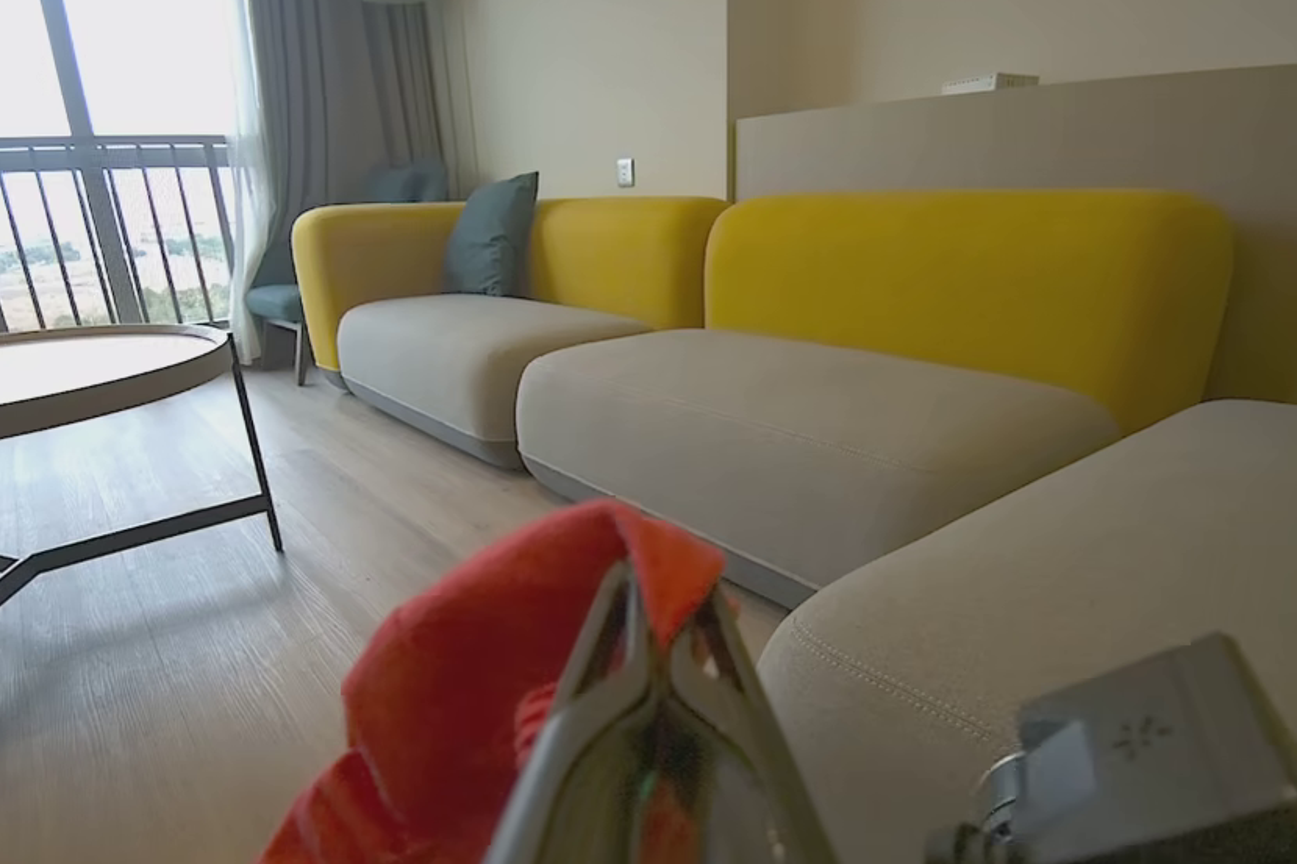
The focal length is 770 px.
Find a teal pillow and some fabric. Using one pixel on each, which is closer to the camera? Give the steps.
Teal pillow: pixel (493, 228), depth ≈ 253.9 cm
Fabric: pixel (1055, 286), depth ≈ 130.4 cm
Comparison: 130.4 < 253.9
Closer to the camera: fabric
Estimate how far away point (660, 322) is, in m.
2.104
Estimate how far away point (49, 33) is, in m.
2.611
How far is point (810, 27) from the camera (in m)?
2.195
